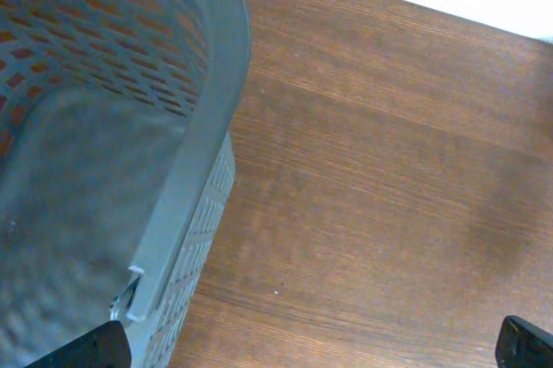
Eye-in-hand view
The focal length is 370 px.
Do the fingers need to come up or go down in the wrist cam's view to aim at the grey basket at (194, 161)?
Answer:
Up
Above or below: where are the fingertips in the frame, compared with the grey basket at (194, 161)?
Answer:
Below
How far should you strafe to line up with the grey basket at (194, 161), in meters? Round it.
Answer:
Left 0.05 m
